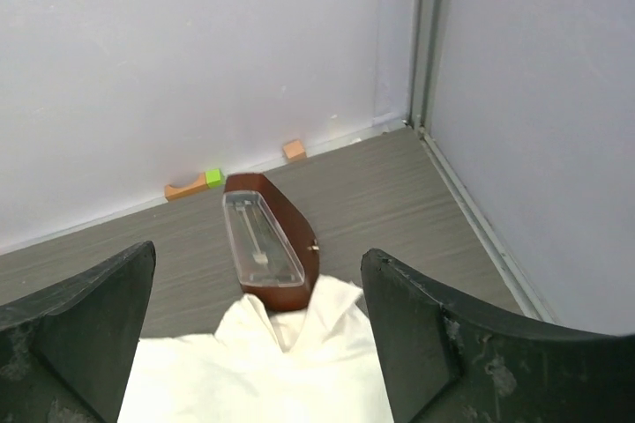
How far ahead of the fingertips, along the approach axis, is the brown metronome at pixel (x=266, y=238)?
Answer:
14.5 centimetres
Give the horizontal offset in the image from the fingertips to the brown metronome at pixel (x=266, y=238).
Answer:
right: 0.6 centimetres
